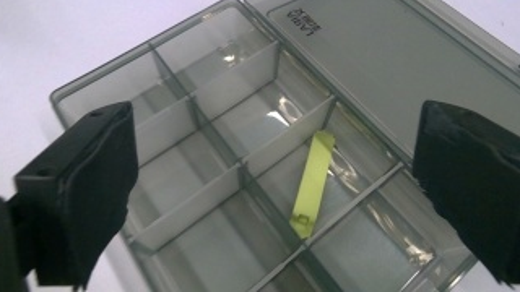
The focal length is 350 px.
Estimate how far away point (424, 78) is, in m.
0.24
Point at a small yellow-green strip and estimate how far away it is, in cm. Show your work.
Pixel: (309, 197)
Opposite edges: (299, 235), (325, 131)
Apparent span = √((325 - 299)² + (235 - 131)²) = 107 px
Real span ≈ 6.3 cm
Depth = focal length · real span / apparent span = 350 · 6.3 / 107 = 20.6 cm
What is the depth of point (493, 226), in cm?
6.8
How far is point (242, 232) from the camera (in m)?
0.20
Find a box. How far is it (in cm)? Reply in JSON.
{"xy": [340, 46], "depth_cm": 25.2}
